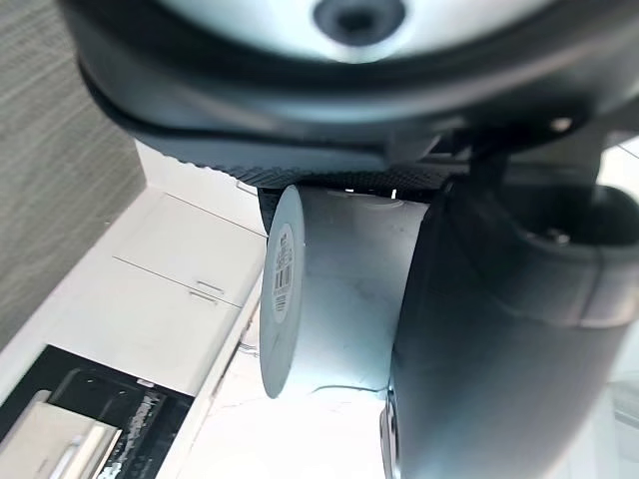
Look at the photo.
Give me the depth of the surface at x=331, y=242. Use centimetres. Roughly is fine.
7 centimetres
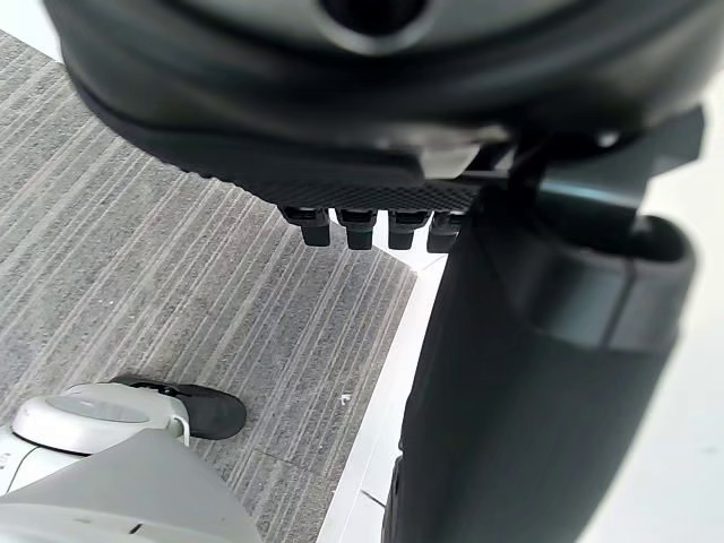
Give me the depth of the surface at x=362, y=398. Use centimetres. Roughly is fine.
63 centimetres
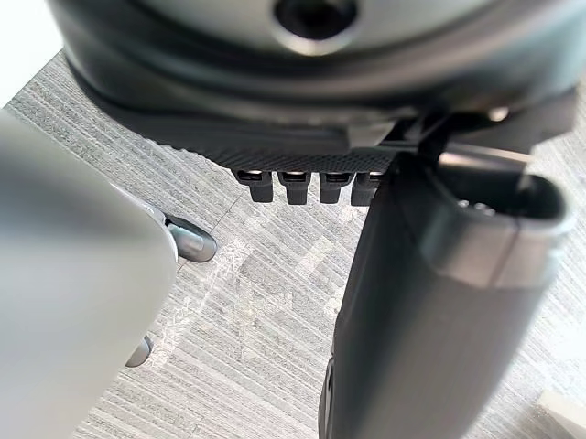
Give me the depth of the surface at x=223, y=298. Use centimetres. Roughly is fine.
60 centimetres
